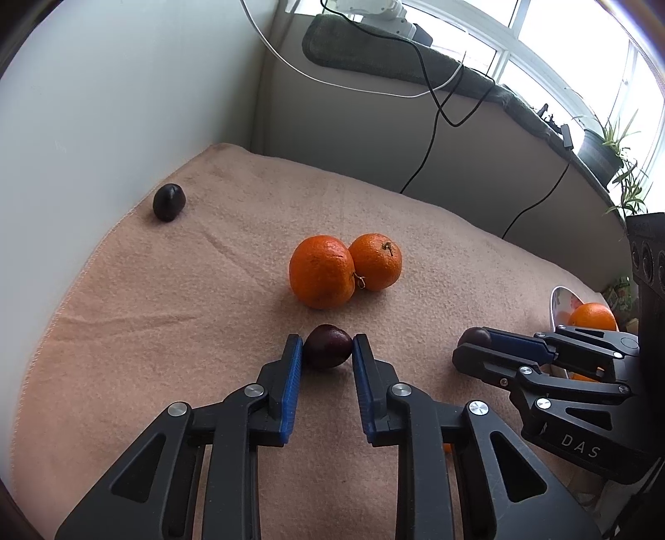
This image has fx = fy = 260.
Is the point at <157, 229> or is the dark red round plum at <328, 345> the farther one from the camera? Format: JSON Answer: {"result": "point at <157, 229>"}
Is the point at <146, 311> or is the point at <389, 100> the farther one from the camera? Format: JSON Answer: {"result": "point at <389, 100>"}
Is the point at <400, 133> or is the peach fleece blanket at <174, 290> the farther one from the camera? Format: JSON Answer: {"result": "point at <400, 133>"}
